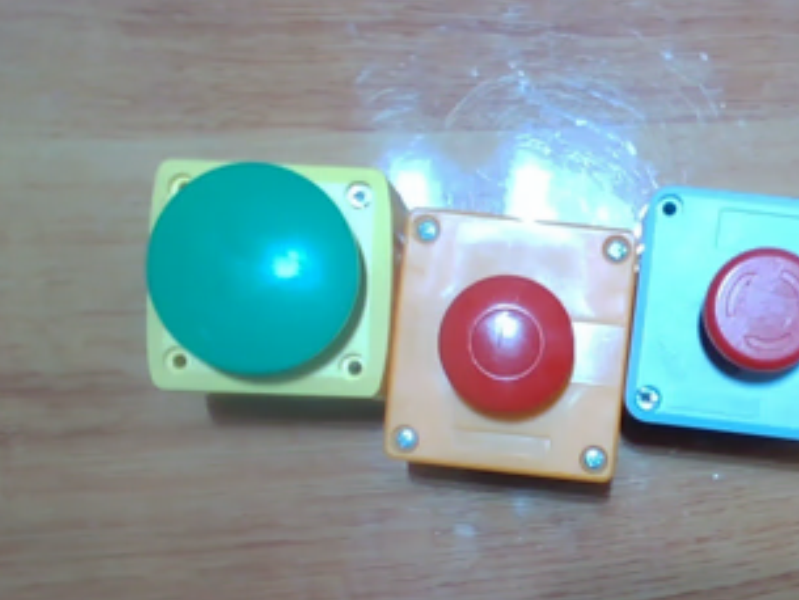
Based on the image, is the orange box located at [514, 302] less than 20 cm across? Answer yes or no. yes
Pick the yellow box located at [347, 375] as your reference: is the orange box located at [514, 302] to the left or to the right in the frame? right
